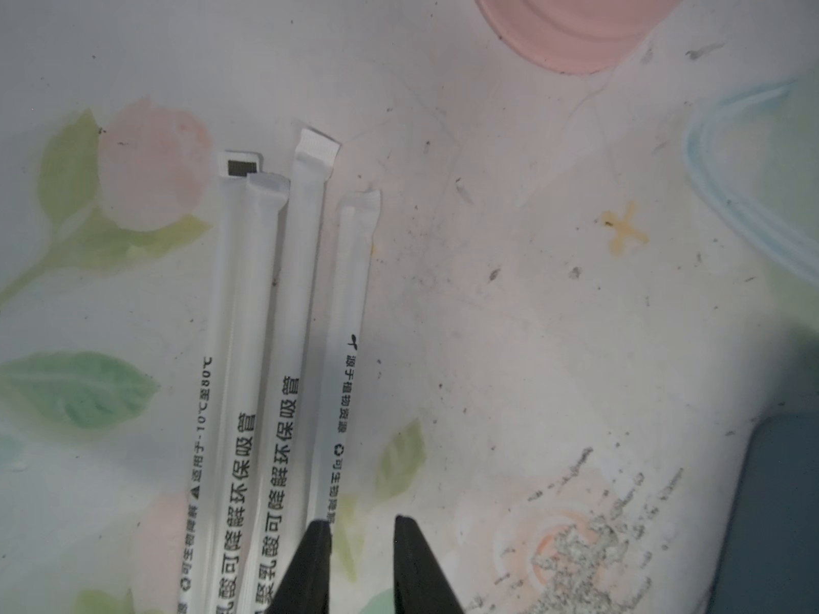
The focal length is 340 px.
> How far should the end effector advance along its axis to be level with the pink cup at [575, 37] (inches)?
Around 3.8 inches
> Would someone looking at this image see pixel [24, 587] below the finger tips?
Yes
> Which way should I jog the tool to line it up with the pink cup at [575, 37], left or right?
Right
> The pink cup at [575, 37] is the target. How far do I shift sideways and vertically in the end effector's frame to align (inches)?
3.1 inches right and 4.7 inches up
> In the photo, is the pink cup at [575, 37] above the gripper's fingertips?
Yes
